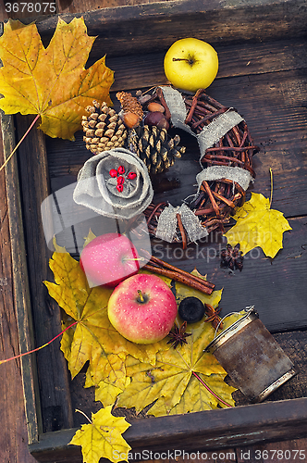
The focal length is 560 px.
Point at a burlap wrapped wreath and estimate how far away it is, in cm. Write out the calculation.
Location: (214, 166)
Edges: (194, 240), (216, 101)
Span in the image = sqrt((216 - 194)^2 + (240 - 101)^2) = 141 px
True span ≈ 15.0 cm
Depth = focal length * true span / span in the image = 560 * 15.0 / 141 = 59.6 cm
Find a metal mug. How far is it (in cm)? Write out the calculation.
Location: (251, 356)
Edges: (223, 319), (275, 389)
Span in the image = sqrt((275 - 223)^2 + (389 - 319)^2) = 87 px
True span ≈ 8.9 cm
Depth = focal length * true span / span in the image = 560 * 8.9 / 87 = 57.3 cm
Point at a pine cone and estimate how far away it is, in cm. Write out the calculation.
Location: (154, 147)
Edges: (129, 134), (180, 156)
Span in the image = sqrt((180 - 129)^2 + (156 - 134)^2) = 56 px
True span ≈ 5.8 cm
Depth = focal length * true span / span in the image = 560 * 5.8 / 56 = 58.0 cm
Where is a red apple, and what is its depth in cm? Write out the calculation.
Location: (142, 308)
Edges: (132, 276), (153, 342)
Span in the image = sqrt((153 - 132)^2 + (342 - 276)^2) = 69 px
True span ≈ 7.0 cm
Depth = focal length * true span / span in the image = 560 * 7.0 / 69 = 56.8 cm
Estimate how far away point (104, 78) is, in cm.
60.1
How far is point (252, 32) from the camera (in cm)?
63.9
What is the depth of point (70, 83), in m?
0.587
